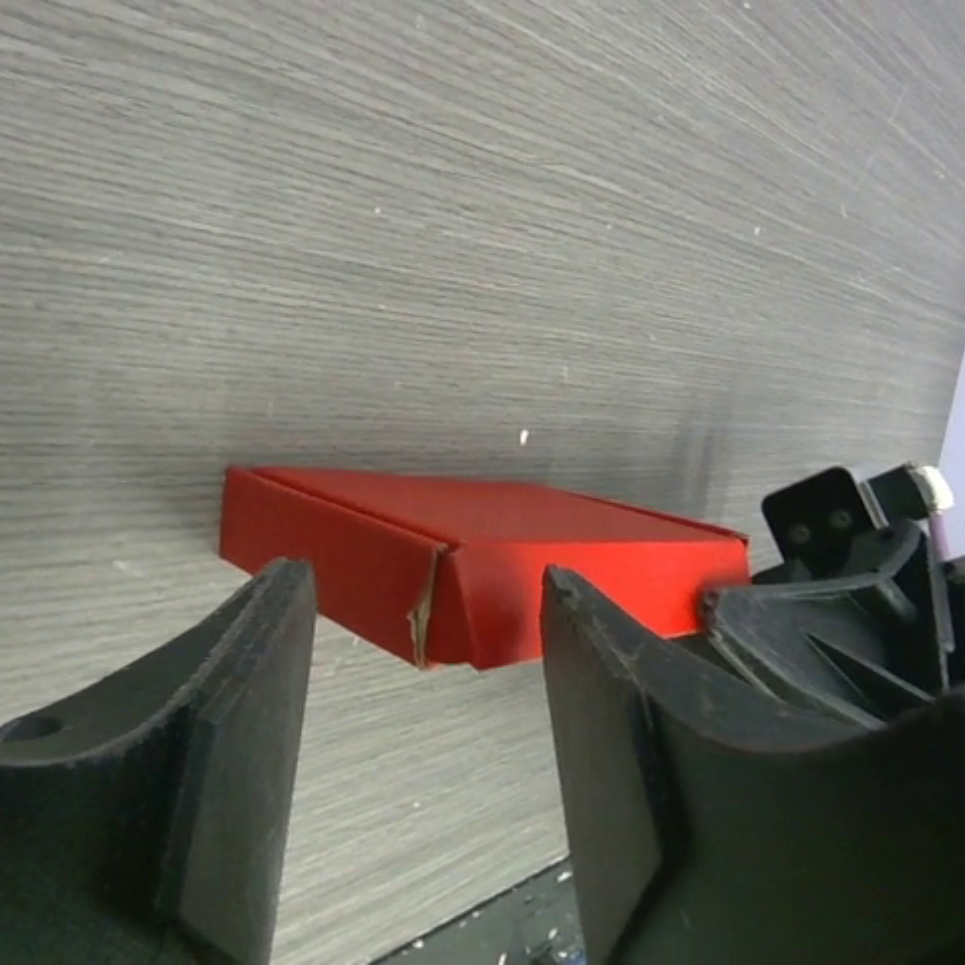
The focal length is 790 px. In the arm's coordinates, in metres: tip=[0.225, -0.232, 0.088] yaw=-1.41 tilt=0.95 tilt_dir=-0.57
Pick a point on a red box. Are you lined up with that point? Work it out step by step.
Red box: at (431, 563)
Where the gripper would land, going straight down: (422, 583)
Gap right in the picture ≈ 0.000 m
Gap up in the picture ≈ 0.004 m
Picture right, in the arm's axes = (cos(yaw), sin(yaw)) = (cos(-1.41), sin(-1.41)) = (0.160, -0.987)
Picture up, in the arm's axes = (-sin(yaw), cos(yaw)) = (0.987, 0.160)
Move = gap right × picture right + gap up × picture up = 0.000 × (0.160, -0.987) + 0.004 × (0.987, 0.160) = (0.004, 0.001) m
New position = tip + move = (0.225, -0.232) + (0.004, 0.001) = (0.229, -0.231) m
Length of the move = √(0.004² + 0.001²) = 0.004 m
Lined up (within 0.02 m)? 0.004 < 0.02, so yes
